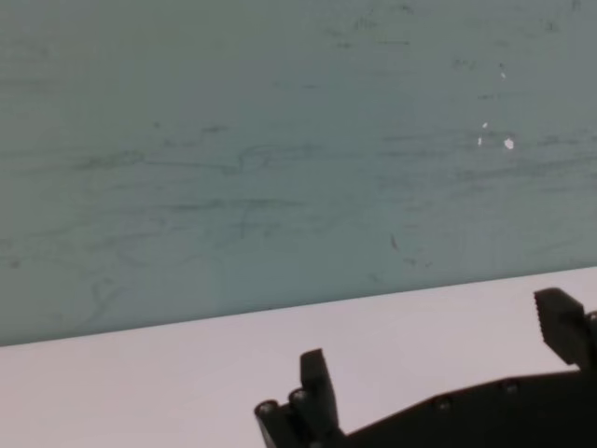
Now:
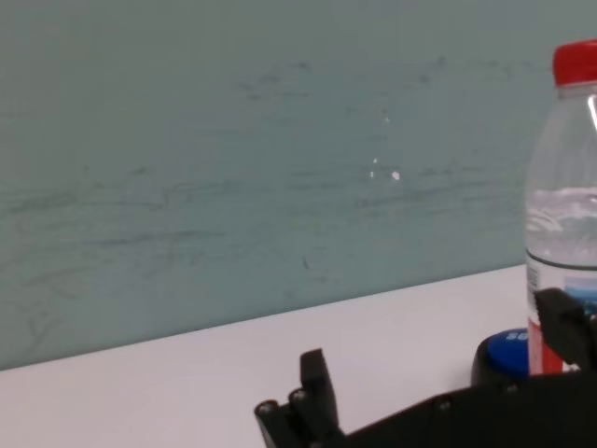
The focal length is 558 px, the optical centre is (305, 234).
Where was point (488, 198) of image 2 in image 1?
out of view
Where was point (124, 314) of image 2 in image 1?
[192, 286]
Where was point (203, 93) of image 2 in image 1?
[287, 41]
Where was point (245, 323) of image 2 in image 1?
[322, 306]
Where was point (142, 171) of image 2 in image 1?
[215, 129]
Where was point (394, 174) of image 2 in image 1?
[507, 142]
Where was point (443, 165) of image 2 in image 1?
[569, 133]
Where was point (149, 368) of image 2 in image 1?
[214, 348]
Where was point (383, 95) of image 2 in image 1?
[501, 45]
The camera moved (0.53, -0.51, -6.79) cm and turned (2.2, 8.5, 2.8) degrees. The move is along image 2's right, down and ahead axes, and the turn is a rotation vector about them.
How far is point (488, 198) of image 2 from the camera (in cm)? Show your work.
In image 1: out of view, so can't triangulate
Depth by eye ≈ 61.8 cm
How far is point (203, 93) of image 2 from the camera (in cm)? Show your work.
In image 1: (287, 41)
Lens distortion: small
Corrected for the turn = (287, 41) rotated by (-2.2, -8.5, -2.8) degrees = (195, 65)
Shift in y = 65 - 93 = -28 px
Pixels from centre = 65 - 234 = -169 px
Depth = (focal length × move down - pixels from centre × move ahead) / shift = (558 × (-0.51) - (-169) × (-6.79)) / (-28) = (-284.58 - 1147.51) / (-28) = -1432.09 / (-28) = 51.1 cm
